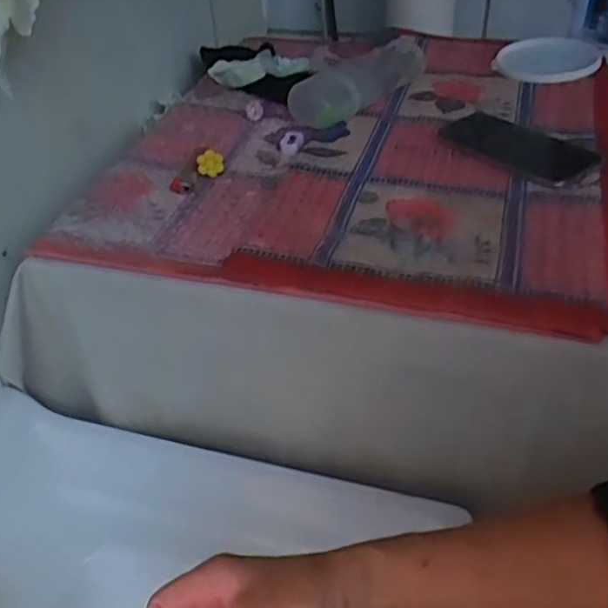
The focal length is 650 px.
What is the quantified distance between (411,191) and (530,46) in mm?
400

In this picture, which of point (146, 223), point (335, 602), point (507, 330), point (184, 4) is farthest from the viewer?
point (184, 4)

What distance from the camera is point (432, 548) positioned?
1.231 feet

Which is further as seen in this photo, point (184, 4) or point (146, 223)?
point (184, 4)

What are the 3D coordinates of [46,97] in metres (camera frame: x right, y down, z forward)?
(-0.277, -0.222, 0.702)

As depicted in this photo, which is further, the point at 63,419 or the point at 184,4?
the point at 184,4

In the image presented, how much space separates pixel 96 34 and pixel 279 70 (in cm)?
25.8

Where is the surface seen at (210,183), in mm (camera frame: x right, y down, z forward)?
(-98, -127, 687)

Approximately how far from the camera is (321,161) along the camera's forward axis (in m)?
0.693

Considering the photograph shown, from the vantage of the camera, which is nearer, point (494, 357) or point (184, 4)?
point (494, 357)

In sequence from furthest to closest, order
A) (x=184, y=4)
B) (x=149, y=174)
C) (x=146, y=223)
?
1. (x=184, y=4)
2. (x=149, y=174)
3. (x=146, y=223)

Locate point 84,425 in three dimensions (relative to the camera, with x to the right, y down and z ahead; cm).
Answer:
(-22.5, 12.5, 67.2)

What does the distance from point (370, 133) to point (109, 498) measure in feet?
1.581

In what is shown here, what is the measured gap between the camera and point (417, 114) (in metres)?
0.784

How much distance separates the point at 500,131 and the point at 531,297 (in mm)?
292

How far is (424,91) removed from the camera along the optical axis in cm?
81.8

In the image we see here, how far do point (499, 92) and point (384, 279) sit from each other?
40.1 cm

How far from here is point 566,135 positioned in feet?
2.265

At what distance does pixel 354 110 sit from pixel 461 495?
1.495ft

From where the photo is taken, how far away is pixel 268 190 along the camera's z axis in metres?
0.662

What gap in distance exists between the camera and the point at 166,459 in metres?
0.632

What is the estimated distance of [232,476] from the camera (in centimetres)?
60.4

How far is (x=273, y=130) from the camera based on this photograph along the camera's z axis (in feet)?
2.587
